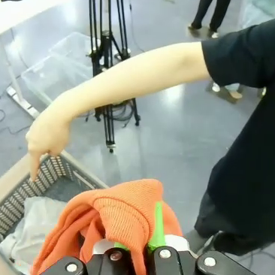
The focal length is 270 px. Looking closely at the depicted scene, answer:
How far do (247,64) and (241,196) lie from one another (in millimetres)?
391

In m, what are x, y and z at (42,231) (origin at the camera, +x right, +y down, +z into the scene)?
(-0.242, 0.231, 0.632)

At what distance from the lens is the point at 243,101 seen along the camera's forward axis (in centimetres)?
219.5

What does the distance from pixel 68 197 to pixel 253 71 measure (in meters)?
0.591

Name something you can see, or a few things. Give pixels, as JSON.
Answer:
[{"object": "orange cloth", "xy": [109, 217]}]

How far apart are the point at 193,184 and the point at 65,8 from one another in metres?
2.605

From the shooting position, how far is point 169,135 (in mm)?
1975

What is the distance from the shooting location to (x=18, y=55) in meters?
2.490

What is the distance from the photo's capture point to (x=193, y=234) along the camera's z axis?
1.545m

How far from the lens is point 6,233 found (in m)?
0.691

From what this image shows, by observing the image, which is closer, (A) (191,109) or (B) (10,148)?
(B) (10,148)

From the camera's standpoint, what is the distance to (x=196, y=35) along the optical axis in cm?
271.9

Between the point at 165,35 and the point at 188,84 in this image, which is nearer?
the point at 188,84

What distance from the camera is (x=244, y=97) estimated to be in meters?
2.225

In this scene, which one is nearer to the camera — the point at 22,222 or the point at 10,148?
the point at 22,222

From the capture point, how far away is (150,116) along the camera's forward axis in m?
2.073

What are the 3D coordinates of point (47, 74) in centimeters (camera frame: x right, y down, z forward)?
(-79.3, -55.8, 226.6)

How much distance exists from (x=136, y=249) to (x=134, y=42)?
2689mm
